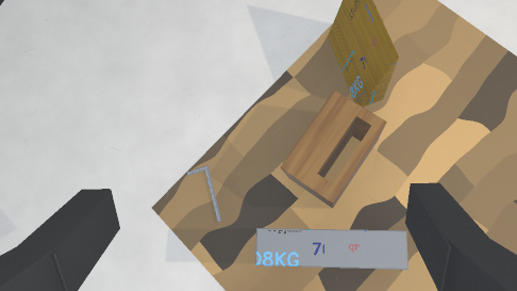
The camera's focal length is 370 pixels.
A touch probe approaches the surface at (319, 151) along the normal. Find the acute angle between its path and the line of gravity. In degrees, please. 0
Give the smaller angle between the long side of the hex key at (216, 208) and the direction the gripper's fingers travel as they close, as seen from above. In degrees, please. 74
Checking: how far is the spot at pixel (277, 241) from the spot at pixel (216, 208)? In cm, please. 10.8
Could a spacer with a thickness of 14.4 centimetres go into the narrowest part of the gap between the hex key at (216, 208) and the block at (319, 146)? no
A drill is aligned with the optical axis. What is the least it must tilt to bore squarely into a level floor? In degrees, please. 17
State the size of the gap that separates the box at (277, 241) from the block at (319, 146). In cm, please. 1.9
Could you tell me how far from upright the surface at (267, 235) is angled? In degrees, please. 89
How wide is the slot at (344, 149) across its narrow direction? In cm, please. 1.5
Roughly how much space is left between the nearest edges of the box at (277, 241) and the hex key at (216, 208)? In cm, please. 5.1
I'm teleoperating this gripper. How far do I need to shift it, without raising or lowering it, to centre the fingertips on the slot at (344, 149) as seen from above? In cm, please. 6.4
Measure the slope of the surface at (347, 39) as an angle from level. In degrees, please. 74
